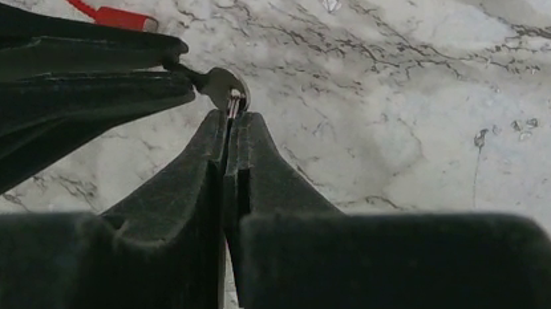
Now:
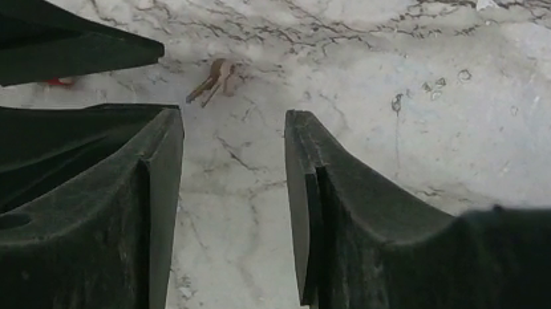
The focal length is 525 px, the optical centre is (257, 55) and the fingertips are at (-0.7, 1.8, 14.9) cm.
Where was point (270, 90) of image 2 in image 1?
[345, 106]
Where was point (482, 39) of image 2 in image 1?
out of view
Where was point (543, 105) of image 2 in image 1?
out of view
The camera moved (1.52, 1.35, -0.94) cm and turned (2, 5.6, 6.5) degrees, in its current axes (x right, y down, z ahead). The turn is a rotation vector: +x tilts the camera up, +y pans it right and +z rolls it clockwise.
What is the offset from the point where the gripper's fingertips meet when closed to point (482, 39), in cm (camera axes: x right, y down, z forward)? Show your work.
In image 1: out of view, so can't triangulate
Depth by eye ≈ 25.8 cm
Right of the camera = (x − centre x) × depth ÷ focal length = (482 − 257) × 25.8 ÷ 525 = 11.1 cm
Down from the camera = (y − centre y) × depth ÷ focal length = (39 − 55) × 25.8 ÷ 525 = -0.8 cm
From the fingertips = (right, down, depth) − fingertips = (11.1, -0.8, 25.8) − (-0.7, 1.8, 14.9) = (11.8, -2.6, 10.9) cm
Would the fingertips close on that exact spot? no
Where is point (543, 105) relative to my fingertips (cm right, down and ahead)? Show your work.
In image 1: out of view, so can't triangulate
Depth by eye ≈ 25.1 cm
Right of the camera = (x − centre x) × depth ÷ focal length = (543 − 257) × 25.1 ÷ 525 = 13.7 cm
Down from the camera = (y − centre y) × depth ÷ focal length = (105 − 55) × 25.1 ÷ 525 = 2.4 cm
From the fingertips = (right, down, depth) − fingertips = (13.7, 2.4, 25.1) − (-0.7, 1.8, 14.9) = (14.4, 0.6, 10.2) cm
Would the fingertips close on that exact spot? no
